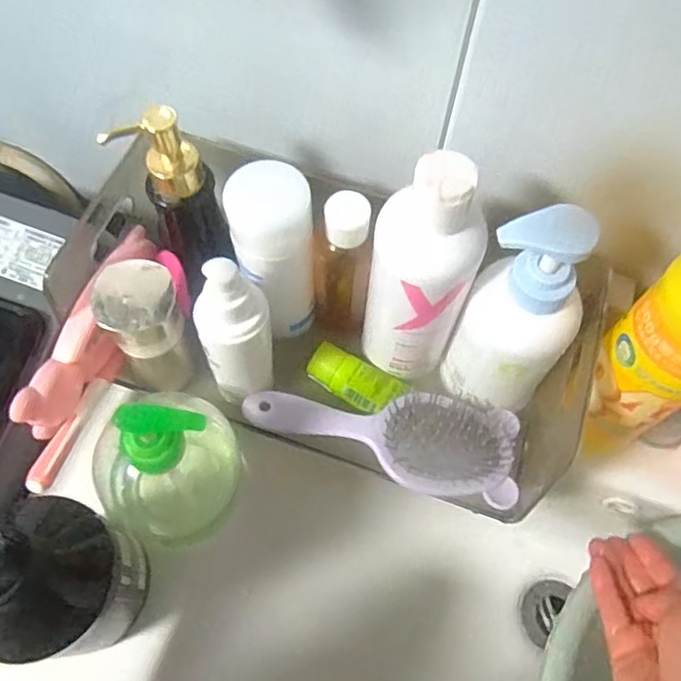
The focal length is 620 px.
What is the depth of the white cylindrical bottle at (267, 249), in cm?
40.7
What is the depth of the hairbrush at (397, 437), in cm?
41.0
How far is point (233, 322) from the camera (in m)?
0.36
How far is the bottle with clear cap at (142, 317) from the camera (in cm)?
40.4
